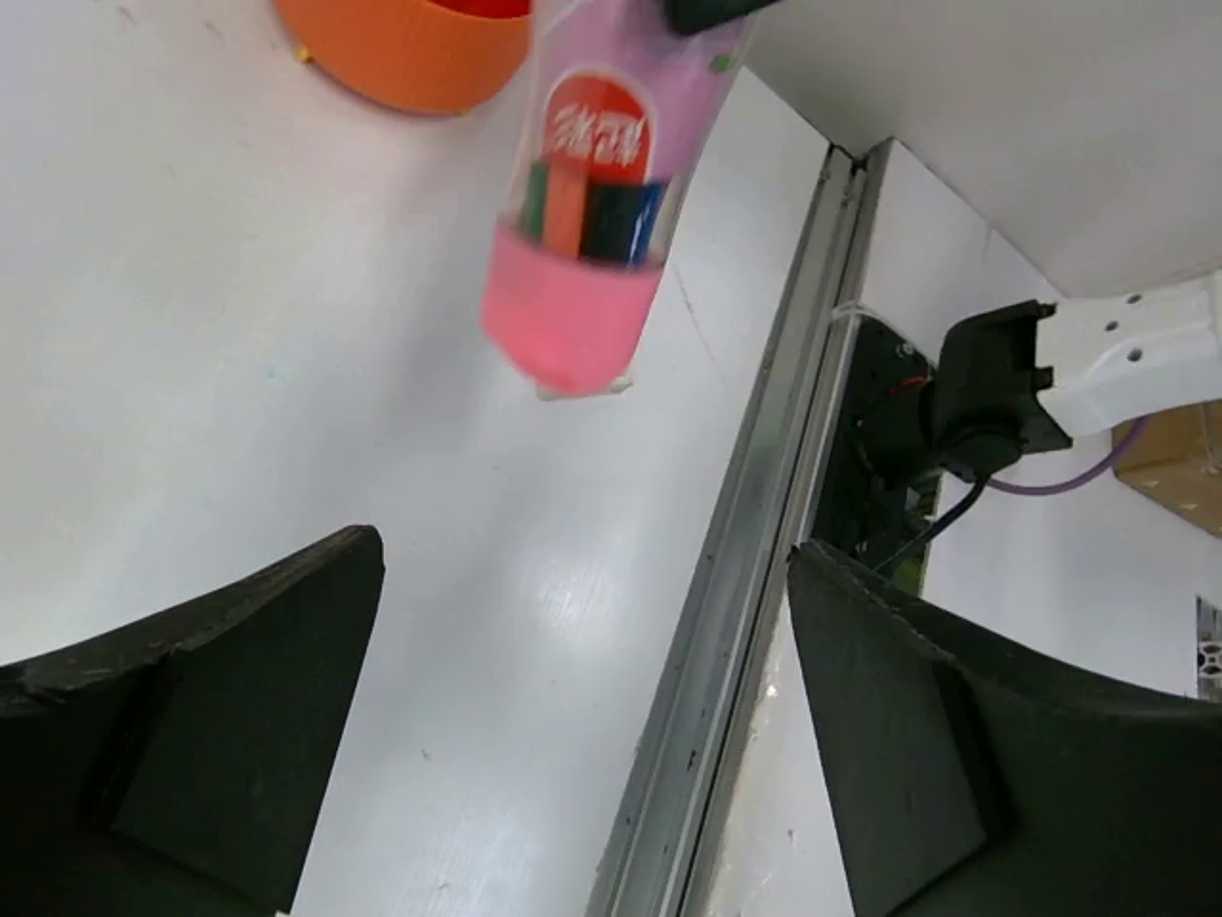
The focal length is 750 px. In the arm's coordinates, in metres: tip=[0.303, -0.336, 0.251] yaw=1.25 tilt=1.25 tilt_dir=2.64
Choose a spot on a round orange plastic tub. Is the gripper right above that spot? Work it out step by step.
Round orange plastic tub: pixel (417, 56)
Spot straight below the gripper: (351, 641)
Error right in the picture ≈ -0.017 m (as if seen from straight overhead; perspective puts the point's pixel right of the landing spot)
Error up in the picture ≈ 0.266 m
Picture right, in the arm's axes = (cos(yaw), sin(yaw)) = (cos(1.25), sin(1.25)) = (0.315, 0.949)
Picture up, in the arm's axes = (-sin(yaw), cos(yaw)) = (-0.949, 0.315)
Move = error right × picture right + error up × picture up = -0.017 × (0.315, 0.949) + 0.266 × (-0.949, 0.315) = (-0.258, 0.068) m
New position = tip + move = (0.303, -0.336) + (-0.258, 0.068) = (0.045, -0.268) m
Length of the move = √((-0.258)² + 0.068²) = 0.267 m
Lined up (within 0.02 m)? 0.267 ≥ 0.02, so no
